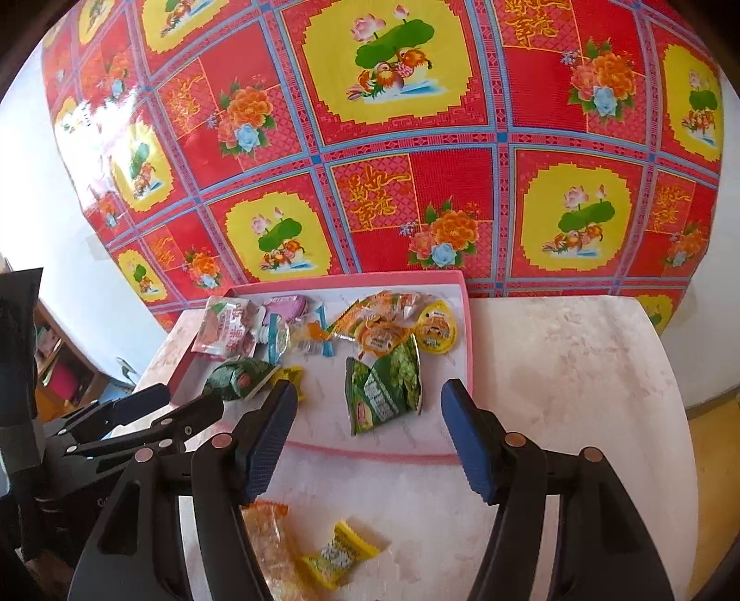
> will need to grip the yellow packet at pixel (435, 330), how wide is it
3.4 centimeters
